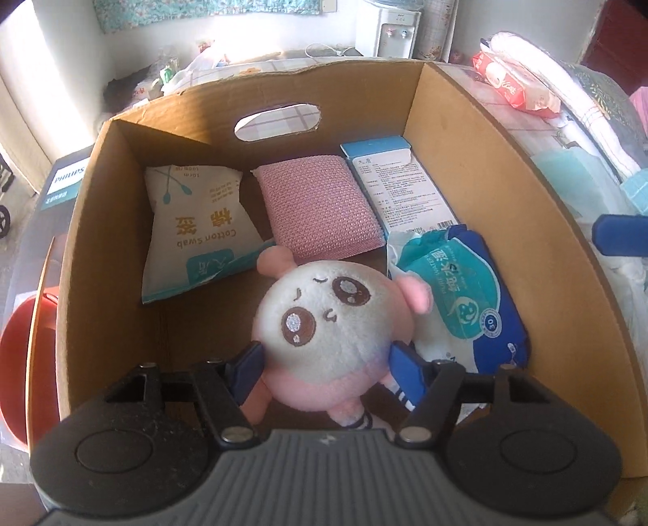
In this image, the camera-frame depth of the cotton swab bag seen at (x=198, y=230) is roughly 0.210 m.
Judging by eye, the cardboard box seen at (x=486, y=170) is 0.198 m from the camera.
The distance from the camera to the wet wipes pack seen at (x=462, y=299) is 0.190 m.
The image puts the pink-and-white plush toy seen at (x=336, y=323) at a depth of 0.134 m.
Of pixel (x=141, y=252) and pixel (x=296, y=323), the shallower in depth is pixel (x=296, y=323).
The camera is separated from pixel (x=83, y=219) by 0.132 m.
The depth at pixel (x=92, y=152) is 0.155 m.
